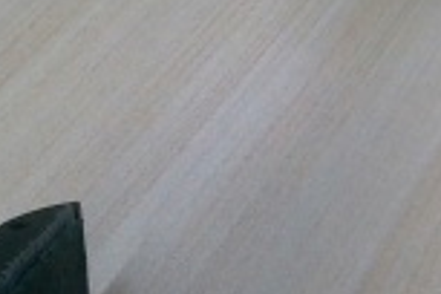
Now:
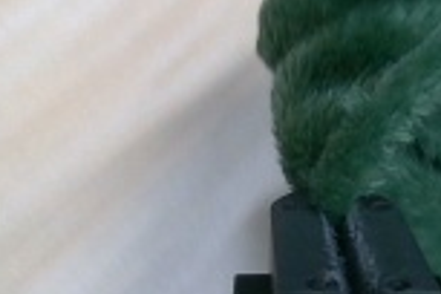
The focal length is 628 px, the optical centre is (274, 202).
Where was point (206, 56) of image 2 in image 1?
out of view
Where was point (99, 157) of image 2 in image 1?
out of view
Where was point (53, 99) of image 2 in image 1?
out of view
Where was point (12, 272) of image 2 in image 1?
out of view
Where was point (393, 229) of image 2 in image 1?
on the gripper
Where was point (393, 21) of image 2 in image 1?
out of view
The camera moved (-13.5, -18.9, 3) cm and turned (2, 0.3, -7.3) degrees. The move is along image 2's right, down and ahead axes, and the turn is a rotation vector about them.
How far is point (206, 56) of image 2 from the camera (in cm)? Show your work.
In image 1: out of view, so can't triangulate
Depth ≈ 21.4 cm
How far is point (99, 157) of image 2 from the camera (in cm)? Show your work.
In image 1: out of view, so can't triangulate
Depth ≈ 19.1 cm
